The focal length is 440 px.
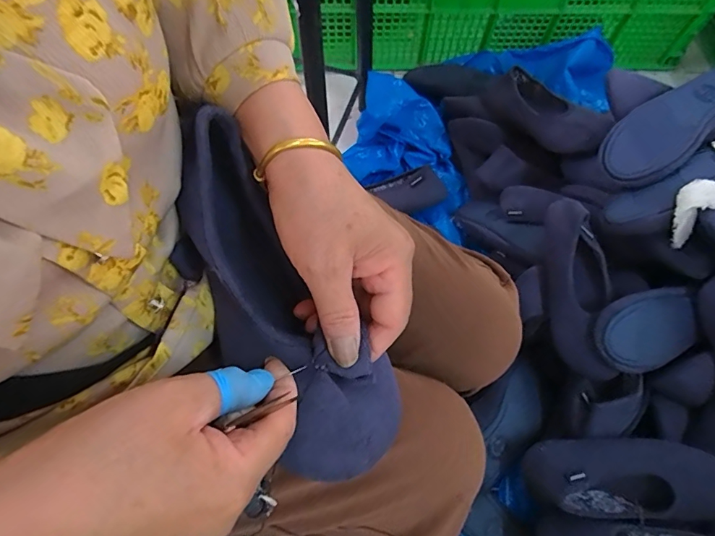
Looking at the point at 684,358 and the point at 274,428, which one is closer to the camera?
the point at 274,428

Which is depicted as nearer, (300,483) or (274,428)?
(274,428)

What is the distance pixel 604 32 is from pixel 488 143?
1.546 ft

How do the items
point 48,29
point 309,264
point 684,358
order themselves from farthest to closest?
point 684,358, point 309,264, point 48,29

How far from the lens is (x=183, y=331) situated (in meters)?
0.276

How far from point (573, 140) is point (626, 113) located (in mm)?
121

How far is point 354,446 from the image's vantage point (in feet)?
0.833

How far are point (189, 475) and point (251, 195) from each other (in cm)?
16.5

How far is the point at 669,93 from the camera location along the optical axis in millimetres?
622

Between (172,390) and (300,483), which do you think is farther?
(300,483)

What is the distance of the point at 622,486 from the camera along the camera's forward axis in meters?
0.568

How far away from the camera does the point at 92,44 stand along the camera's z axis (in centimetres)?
17.5

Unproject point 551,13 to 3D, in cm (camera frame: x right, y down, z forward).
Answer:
(42.3, -55.6, 94.8)

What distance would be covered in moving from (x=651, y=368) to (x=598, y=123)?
1.319 feet

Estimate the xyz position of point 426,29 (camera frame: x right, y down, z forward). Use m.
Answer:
(0.157, -0.542, 0.994)

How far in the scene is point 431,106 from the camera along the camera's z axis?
3.048ft

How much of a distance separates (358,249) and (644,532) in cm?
60.5

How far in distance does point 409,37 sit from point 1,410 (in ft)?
3.382

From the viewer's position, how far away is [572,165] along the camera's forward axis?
2.411 ft

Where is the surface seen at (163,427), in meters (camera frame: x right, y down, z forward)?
(-0.080, 0.065, 0.183)

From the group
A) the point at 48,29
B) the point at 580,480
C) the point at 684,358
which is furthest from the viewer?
the point at 684,358

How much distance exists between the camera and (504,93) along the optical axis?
2.729 ft

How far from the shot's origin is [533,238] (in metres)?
0.698
